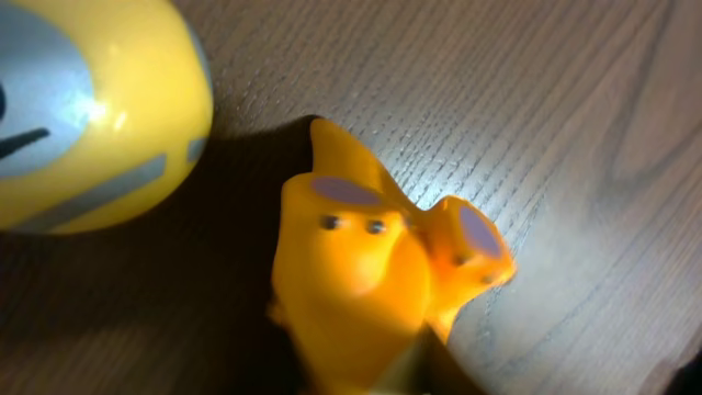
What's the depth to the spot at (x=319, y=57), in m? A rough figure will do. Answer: 0.12 metres
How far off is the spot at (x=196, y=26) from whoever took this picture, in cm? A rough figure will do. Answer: 11 centimetres
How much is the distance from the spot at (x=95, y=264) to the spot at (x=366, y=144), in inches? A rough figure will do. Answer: 4 inches
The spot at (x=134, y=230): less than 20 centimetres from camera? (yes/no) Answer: yes
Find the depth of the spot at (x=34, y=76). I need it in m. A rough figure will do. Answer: 0.05 metres
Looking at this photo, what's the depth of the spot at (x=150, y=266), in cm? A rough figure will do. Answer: 12 centimetres
